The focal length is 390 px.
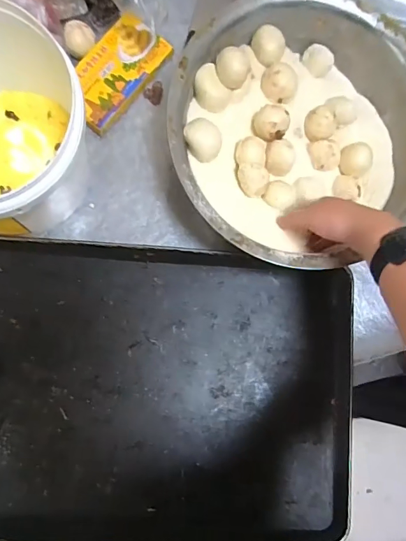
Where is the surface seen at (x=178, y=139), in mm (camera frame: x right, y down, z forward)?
(-30, -156, 512)

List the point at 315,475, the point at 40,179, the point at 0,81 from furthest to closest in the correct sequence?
1. the point at 0,81
2. the point at 315,475
3. the point at 40,179

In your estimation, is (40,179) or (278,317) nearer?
(40,179)

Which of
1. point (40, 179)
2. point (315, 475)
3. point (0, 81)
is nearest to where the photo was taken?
point (40, 179)

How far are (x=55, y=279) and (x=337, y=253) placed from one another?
390 millimetres

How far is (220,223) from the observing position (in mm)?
494

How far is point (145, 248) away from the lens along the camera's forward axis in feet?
1.83

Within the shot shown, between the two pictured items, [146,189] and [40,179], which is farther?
[146,189]

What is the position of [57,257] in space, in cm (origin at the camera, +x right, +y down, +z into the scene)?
(-20.8, -1.5, 56.4)

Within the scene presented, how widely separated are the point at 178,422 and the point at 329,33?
1.894 feet

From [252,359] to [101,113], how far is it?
41.4 centimetres

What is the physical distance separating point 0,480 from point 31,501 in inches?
2.03

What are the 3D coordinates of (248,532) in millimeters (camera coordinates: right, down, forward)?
(64, 364, 490)

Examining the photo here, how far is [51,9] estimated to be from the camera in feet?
1.96

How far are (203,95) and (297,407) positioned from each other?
17.60 inches

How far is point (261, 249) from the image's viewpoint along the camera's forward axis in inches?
19.35

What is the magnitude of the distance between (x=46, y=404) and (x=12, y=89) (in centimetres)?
45.1

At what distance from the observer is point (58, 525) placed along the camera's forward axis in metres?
0.47

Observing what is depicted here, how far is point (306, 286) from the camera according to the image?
580 millimetres

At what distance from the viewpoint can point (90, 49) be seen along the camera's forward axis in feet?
2.01

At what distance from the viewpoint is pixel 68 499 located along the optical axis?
48.8cm

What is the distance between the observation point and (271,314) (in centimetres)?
57.6
